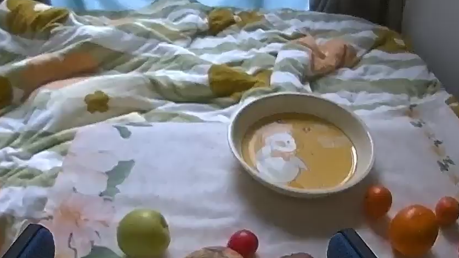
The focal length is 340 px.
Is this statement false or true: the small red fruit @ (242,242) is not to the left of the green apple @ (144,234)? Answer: true
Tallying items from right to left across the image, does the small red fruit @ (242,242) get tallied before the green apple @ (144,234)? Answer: yes
